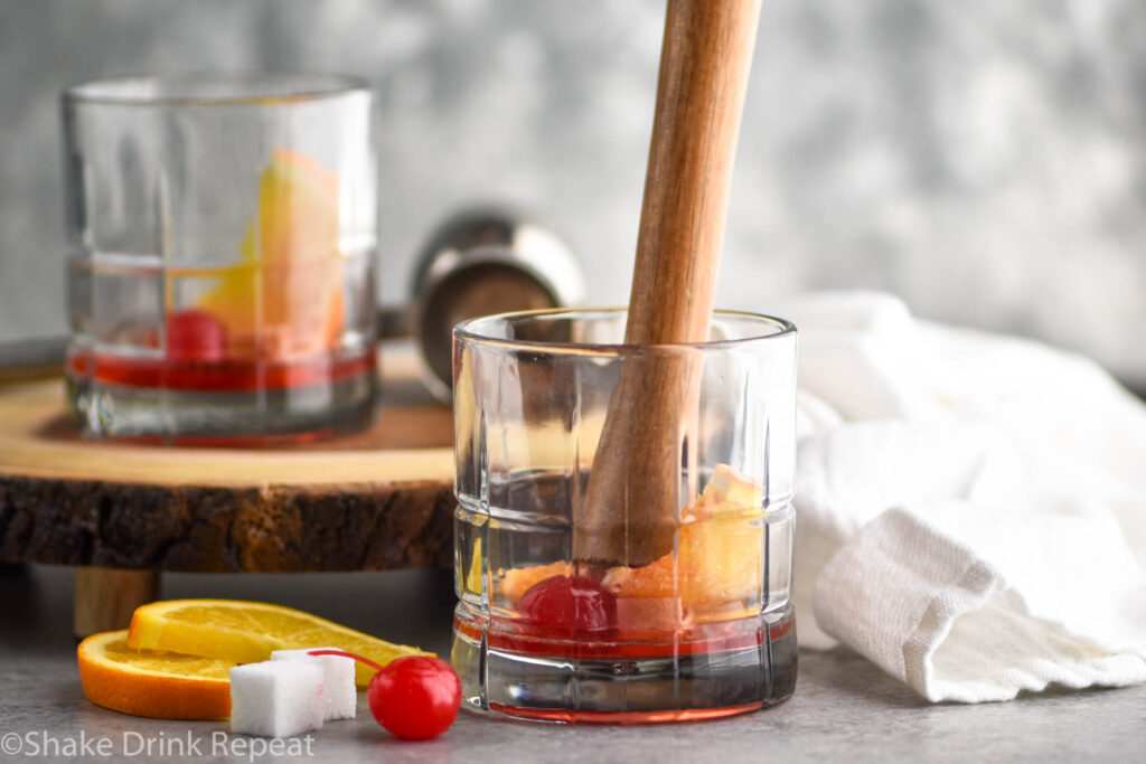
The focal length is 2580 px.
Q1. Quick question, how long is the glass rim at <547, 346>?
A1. 8.0 cm.

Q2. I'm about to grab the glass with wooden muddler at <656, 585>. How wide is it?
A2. 7.7 cm.

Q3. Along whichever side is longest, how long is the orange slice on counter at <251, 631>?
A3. 7.4 cm.

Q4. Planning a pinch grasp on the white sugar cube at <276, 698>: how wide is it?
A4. 2.1 cm.

